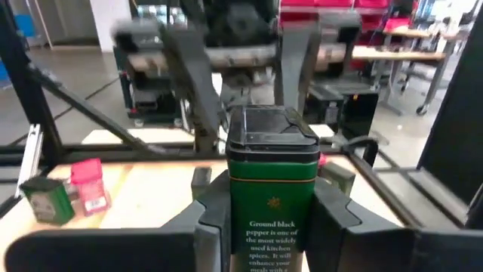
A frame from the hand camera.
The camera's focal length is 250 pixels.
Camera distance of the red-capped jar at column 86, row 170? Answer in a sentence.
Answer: The range from the camera to the red-capped jar at column 86, row 170 is 43.2 cm.
